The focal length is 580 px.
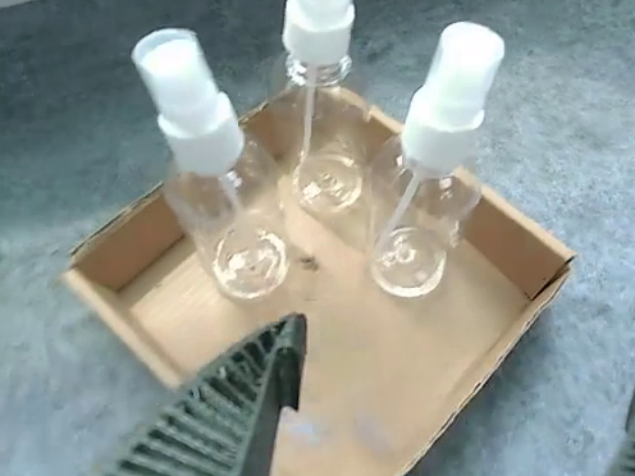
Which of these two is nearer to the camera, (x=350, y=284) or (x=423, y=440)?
(x=423, y=440)

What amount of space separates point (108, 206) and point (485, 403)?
20.9cm

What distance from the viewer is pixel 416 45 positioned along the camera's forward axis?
1.138ft

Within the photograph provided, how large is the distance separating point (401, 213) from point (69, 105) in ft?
0.717

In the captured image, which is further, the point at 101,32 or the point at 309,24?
the point at 101,32

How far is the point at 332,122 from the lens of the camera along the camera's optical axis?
9.40 inches

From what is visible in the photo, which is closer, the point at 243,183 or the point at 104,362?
the point at 243,183

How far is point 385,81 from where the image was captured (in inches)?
13.21

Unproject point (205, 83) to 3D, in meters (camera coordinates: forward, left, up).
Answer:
(0.168, 0.032, 0.045)

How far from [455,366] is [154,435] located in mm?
195

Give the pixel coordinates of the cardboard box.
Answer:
[526, 297]

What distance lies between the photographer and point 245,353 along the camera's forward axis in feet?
0.364

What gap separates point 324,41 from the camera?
0.630 feet

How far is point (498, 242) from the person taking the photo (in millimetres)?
267

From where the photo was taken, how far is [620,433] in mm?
250

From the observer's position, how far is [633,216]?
0.962 feet

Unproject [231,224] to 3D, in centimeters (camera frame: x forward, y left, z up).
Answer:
(21.6, 3.2, 0.5)

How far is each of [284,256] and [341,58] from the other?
0.344 ft
